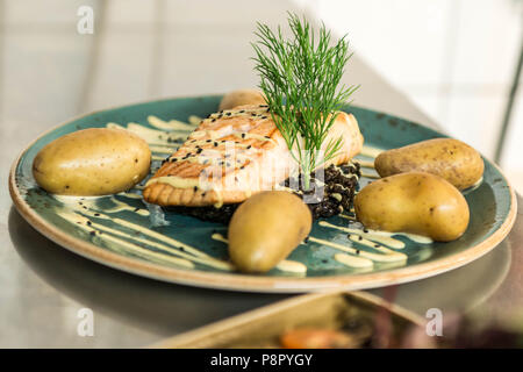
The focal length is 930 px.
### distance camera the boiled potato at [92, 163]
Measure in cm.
51.6 cm.

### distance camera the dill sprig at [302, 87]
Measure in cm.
53.4 cm.

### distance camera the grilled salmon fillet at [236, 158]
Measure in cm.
52.3 cm.

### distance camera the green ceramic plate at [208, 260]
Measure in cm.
45.9 cm.

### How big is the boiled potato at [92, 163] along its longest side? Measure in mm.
66 mm.

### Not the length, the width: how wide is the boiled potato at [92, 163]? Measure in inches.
1.4 in.

